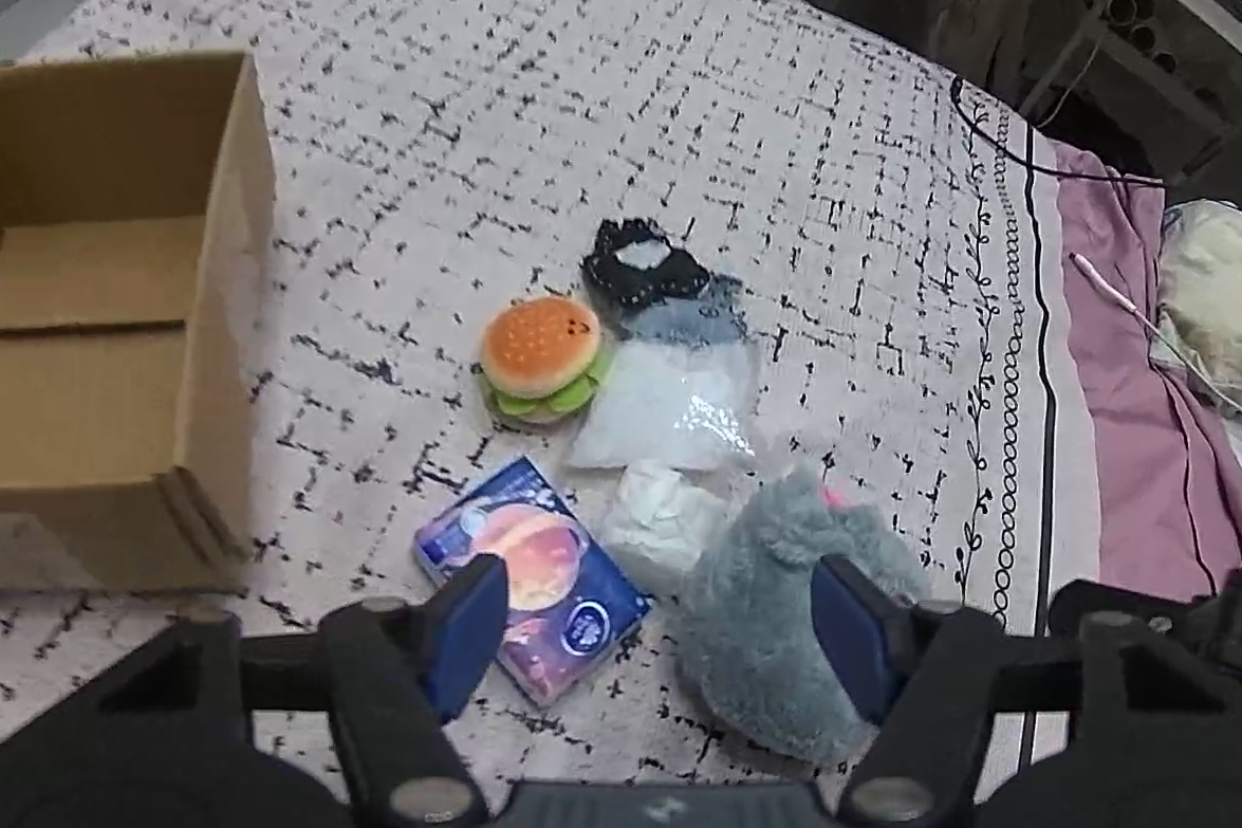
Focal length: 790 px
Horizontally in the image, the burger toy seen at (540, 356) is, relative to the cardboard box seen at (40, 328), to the right.
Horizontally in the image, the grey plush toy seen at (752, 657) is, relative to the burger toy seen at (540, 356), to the right.
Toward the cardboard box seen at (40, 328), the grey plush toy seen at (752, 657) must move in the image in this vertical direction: up.
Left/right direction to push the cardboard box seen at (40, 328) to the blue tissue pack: right.
